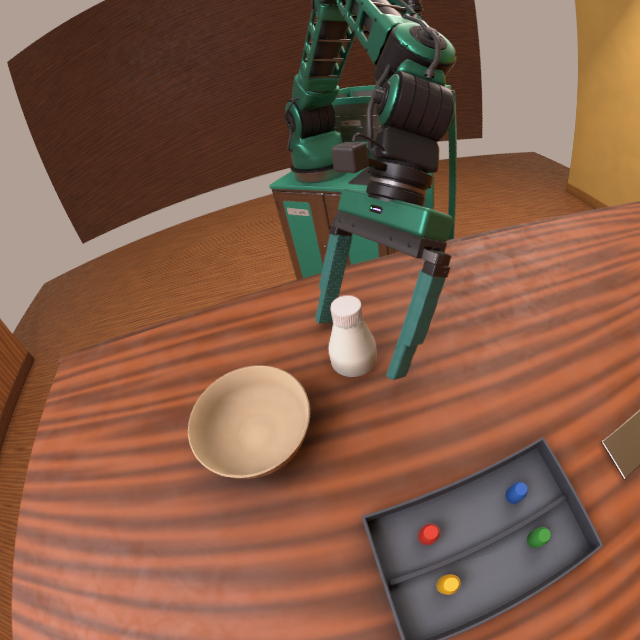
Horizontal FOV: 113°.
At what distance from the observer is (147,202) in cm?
345.3

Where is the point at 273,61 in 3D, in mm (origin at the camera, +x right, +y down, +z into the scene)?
(-509, -2829, 2754)

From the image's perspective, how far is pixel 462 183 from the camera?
2603 millimetres

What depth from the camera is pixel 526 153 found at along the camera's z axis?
3.200 m

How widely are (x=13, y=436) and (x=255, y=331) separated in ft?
7.105

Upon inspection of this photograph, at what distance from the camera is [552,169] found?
2.751m

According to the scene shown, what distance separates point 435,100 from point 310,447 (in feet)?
1.222

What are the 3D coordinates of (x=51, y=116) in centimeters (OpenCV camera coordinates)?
(-313.4, -237.6, 233.6)

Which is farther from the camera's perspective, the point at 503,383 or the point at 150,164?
the point at 150,164

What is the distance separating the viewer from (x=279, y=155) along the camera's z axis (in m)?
3.520

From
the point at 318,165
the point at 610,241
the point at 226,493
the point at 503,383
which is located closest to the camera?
the point at 226,493

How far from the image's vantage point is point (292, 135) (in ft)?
2.778

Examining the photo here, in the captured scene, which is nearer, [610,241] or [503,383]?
[503,383]

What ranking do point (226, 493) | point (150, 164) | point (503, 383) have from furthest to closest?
1. point (150, 164)
2. point (503, 383)
3. point (226, 493)

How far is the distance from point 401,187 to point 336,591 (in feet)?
1.231

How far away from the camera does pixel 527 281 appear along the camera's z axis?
0.439 metres

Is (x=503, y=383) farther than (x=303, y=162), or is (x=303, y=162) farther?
(x=303, y=162)

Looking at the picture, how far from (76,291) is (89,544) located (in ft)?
10.056

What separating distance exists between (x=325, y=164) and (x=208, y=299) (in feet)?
4.311

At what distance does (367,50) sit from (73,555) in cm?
73.4

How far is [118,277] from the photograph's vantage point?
8.011 ft

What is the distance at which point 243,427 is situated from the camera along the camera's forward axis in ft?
1.120

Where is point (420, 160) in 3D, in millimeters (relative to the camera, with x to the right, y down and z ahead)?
(100, -158, 286)
